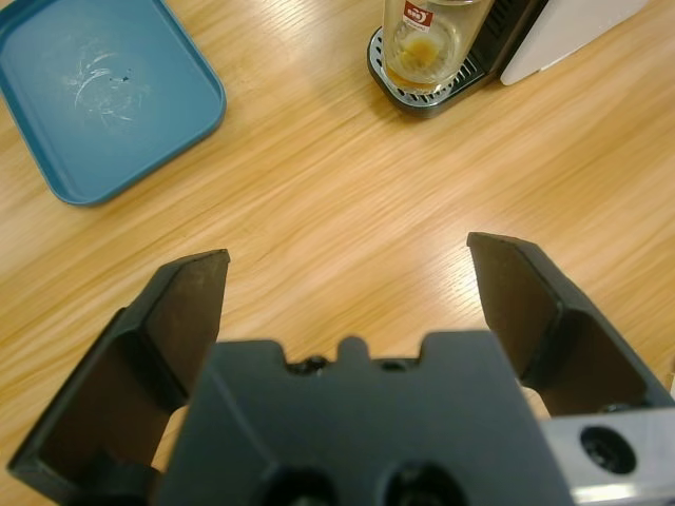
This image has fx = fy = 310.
**Which is the closer of the two, pixel (496,272) or the blue tray seen at (95,91)?**
Pixel (496,272)

**Along the viewing direction, how far away is pixel (116,137)? I need it in cm. A rough figure will do.**
27 cm

**How far does pixel (160,89) lie from the point of view of this shot? I need it in cm. A rough figure will do.**
28 cm

**Please report the distance between the lens and pixel (120,392). I need it in cm. A rough figure will do.**
7 cm

**What is the depth value of pixel (185,194)? I need it in cm. A rough figure will do.**
27 cm

**For my depth test, please say which of pixel (123,372) and pixel (613,21) is the farther object.**
Pixel (613,21)

